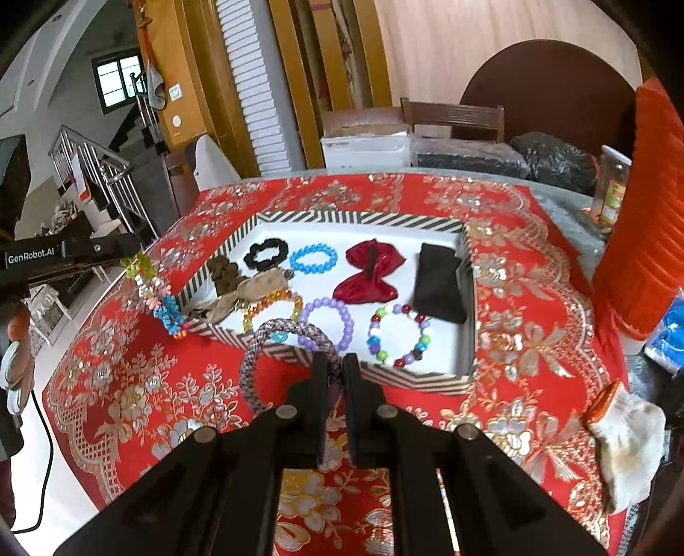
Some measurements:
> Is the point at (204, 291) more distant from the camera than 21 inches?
no
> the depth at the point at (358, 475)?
15.9 centimetres
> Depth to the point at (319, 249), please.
36.1 centimetres
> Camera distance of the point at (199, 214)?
59.5 centimetres
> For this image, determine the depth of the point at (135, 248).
15.4 centimetres
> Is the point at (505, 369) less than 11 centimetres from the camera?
no
